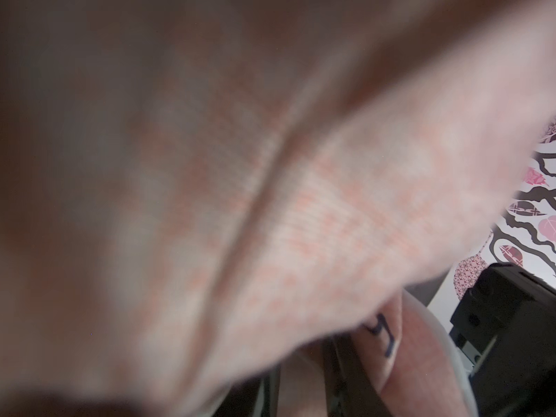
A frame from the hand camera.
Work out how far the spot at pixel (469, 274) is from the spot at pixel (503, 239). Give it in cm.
12 centimetres.
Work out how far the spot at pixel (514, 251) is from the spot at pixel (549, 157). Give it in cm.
23 centimetres.
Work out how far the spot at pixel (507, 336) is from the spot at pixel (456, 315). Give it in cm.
4 centimetres.
